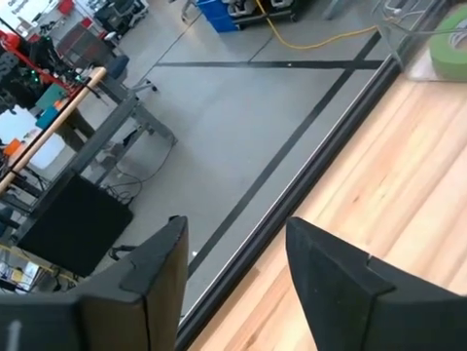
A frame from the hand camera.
TCP lateral offset to the green tape at pixel (462, 64) = right: 28.9cm
the green tape at pixel (462, 64) camera range = 37.1cm
